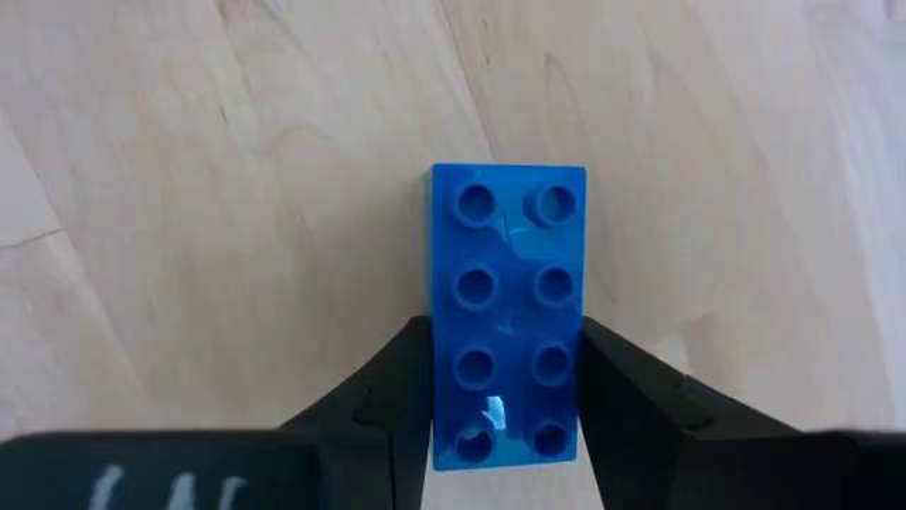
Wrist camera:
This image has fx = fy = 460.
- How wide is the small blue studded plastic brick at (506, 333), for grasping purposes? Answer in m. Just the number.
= 0.032
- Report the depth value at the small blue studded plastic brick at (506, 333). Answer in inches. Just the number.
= 3.7
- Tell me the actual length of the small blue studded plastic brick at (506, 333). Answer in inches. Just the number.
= 2.5
